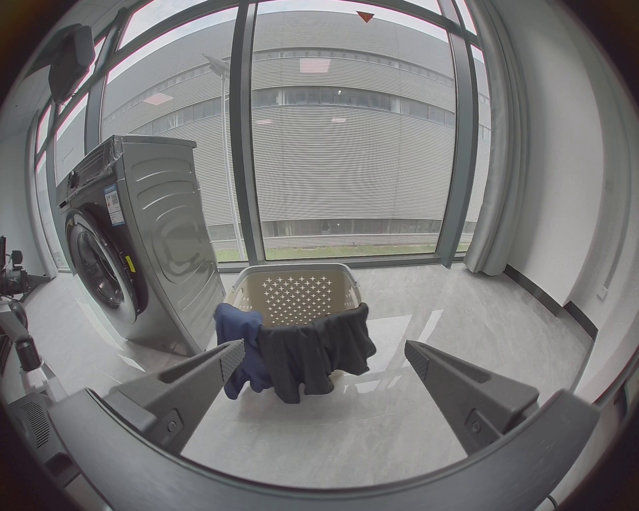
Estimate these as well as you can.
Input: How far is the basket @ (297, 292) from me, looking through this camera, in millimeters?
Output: 651
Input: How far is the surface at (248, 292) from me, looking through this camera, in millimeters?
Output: 583
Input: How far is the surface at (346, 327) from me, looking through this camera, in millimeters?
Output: 385
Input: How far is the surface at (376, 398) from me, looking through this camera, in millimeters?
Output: 475
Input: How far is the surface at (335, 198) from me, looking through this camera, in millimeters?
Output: 1106
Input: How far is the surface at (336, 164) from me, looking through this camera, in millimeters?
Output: 1008
